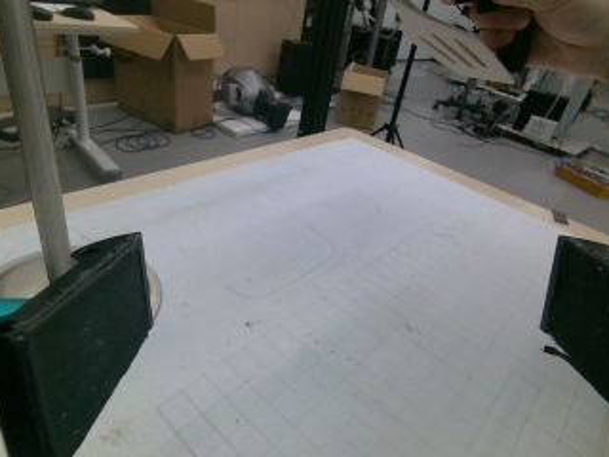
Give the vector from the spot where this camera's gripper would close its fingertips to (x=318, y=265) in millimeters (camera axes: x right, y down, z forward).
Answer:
(5, 32, 324)

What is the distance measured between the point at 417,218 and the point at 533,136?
10.969ft

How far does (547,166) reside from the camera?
3023 mm

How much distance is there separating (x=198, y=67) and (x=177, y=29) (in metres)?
0.286

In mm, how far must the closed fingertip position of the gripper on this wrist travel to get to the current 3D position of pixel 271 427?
207

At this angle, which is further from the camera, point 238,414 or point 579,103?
point 579,103

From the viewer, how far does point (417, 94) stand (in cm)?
407.2

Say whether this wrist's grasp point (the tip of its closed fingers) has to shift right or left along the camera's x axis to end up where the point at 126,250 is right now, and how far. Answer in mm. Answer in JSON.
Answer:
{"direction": "left", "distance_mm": 44}

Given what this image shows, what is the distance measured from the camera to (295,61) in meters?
3.205

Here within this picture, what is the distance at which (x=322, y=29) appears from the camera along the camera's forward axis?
152.5cm

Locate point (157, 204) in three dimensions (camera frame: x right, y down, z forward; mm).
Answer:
(-174, -28, 487)

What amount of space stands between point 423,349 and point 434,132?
124.66 inches

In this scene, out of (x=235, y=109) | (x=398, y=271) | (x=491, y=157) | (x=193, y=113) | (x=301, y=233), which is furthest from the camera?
(x=491, y=157)

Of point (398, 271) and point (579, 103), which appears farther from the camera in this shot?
point (579, 103)

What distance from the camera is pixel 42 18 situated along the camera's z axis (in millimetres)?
1304

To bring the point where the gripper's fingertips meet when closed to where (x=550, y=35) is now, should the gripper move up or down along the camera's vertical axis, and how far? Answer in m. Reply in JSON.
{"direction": "up", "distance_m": 0.150}

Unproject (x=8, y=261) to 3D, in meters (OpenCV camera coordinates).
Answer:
(-0.264, 0.030, 0.365)

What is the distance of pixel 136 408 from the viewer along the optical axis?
270mm

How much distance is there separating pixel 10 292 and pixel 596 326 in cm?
38.4

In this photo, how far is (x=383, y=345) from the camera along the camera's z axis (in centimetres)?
35.5

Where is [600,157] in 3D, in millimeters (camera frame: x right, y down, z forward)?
(2430, -587, 3363)

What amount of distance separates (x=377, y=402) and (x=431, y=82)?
4730 mm

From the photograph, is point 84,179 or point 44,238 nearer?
point 44,238

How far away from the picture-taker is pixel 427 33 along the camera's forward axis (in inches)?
12.49

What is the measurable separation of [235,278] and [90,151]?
172.2cm

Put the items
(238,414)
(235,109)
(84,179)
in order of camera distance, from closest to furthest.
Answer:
(238,414) → (84,179) → (235,109)

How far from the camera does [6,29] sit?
0.228 metres
